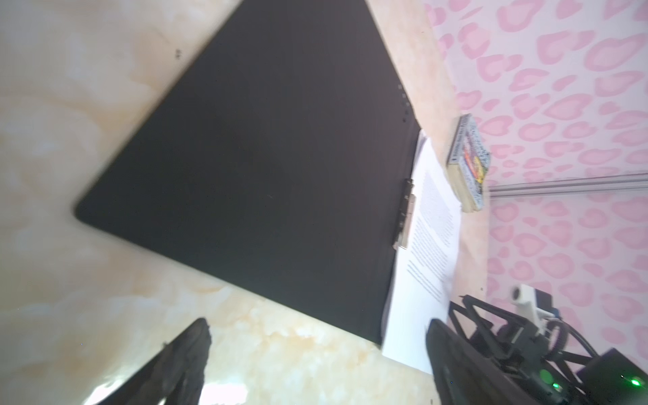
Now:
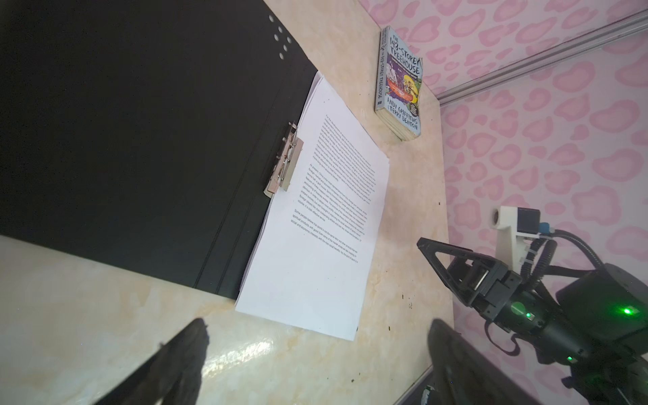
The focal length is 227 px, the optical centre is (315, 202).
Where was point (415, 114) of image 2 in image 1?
[479, 192]
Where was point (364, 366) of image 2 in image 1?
out of view
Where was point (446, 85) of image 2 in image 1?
[499, 180]
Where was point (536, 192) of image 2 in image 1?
[590, 311]
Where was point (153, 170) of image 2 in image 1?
[320, 125]
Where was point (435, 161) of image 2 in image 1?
[482, 244]
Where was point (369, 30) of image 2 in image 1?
[454, 108]
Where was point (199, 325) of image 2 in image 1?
on the gripper
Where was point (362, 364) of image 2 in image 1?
out of view
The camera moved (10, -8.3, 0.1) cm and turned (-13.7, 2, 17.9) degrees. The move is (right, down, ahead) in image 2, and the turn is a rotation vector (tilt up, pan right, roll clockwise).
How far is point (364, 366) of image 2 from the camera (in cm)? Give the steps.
In image 1: out of view, so can't triangulate
Depth ≈ 35.4 cm
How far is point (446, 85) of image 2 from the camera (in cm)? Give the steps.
In image 1: (499, 180)
Lens distortion: small, but non-square pixels can throw off triangulation
Depth ≈ 74.2 cm
